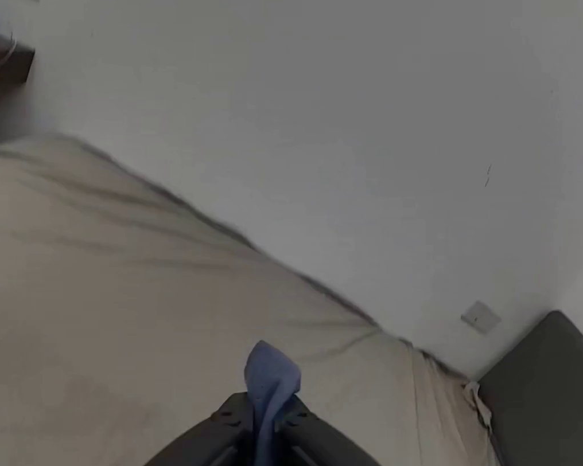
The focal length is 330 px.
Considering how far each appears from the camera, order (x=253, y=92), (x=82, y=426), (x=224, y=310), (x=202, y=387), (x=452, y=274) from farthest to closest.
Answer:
(x=452, y=274) > (x=253, y=92) > (x=224, y=310) > (x=202, y=387) > (x=82, y=426)

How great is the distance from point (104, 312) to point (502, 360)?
1.455 m

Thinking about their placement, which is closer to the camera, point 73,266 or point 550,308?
point 73,266

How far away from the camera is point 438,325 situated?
1.146m

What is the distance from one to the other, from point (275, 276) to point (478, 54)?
0.946m

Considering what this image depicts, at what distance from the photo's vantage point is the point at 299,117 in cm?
92.7

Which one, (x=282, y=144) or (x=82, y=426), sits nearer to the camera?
(x=82, y=426)

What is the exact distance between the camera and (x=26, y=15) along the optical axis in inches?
31.82

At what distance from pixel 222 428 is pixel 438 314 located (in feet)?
4.008

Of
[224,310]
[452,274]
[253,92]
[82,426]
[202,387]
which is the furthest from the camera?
[452,274]

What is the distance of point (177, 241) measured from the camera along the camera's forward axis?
2.827 ft

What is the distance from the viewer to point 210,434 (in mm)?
77

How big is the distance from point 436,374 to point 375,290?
0.429 meters

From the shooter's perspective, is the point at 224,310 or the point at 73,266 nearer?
the point at 73,266

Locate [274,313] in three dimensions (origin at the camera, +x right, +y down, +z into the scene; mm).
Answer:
(-44, 215, 849)

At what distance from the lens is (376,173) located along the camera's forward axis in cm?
96.8

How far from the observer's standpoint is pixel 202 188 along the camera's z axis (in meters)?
1.033

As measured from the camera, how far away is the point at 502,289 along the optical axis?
1.067 metres

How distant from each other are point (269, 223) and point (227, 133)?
0.318 meters

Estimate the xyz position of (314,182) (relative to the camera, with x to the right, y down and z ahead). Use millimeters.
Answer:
(70, -156, 997)

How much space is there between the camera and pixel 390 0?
77.3 cm

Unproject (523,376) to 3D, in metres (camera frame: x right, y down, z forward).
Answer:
(0.927, 0.537, 0.995)

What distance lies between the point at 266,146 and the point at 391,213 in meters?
0.441
